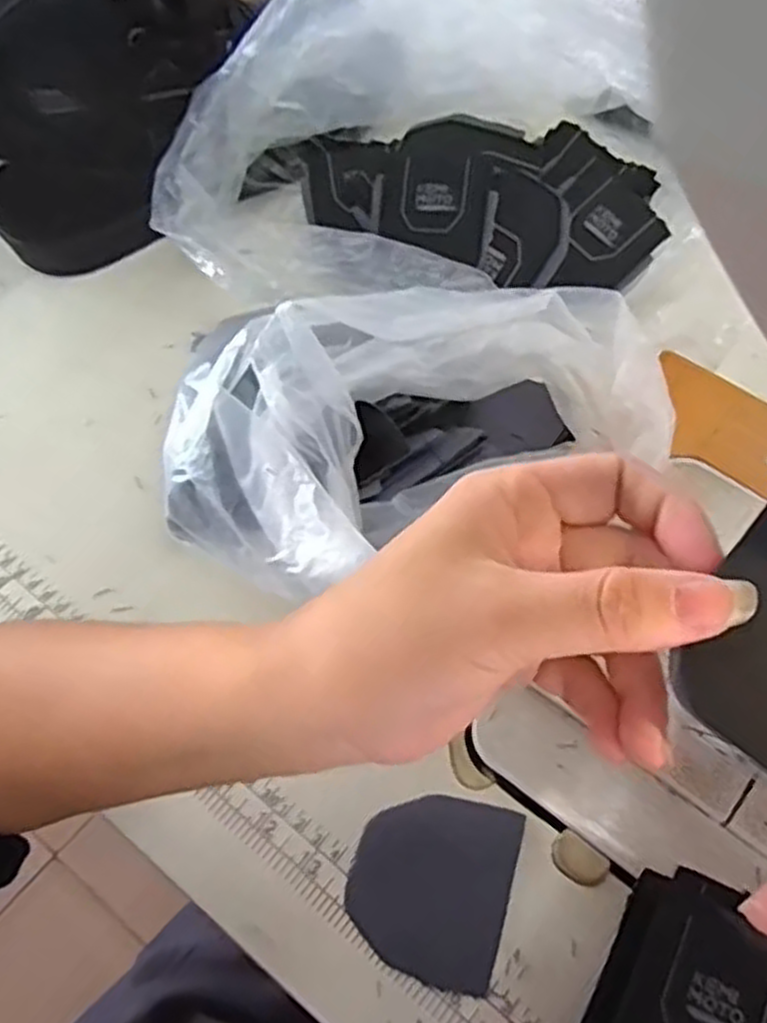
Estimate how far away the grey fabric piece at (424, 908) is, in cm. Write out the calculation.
Endpoints: (459, 798), (419, 982)
Physical size: about 7.8 cm
Size in pixels = sqrt((459 - 419)^2 + (982 - 798)^2) = 188 px
Focal length: about 800 px
Depth = focal length * physical size / size in pixels = 800 * 7.8 / 188 = 33.2 cm
